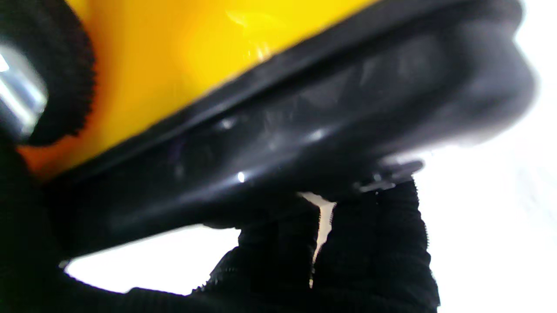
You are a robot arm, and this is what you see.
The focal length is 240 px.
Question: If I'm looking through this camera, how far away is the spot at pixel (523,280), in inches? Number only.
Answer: 5.8

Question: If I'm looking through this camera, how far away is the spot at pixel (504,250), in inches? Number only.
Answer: 6.6

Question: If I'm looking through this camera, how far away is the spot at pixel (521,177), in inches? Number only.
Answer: 6.3

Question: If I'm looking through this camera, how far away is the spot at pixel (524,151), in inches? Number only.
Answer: 6.3

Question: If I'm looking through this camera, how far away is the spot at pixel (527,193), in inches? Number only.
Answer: 6.0

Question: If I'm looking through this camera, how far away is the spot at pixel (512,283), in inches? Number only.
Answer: 6.1

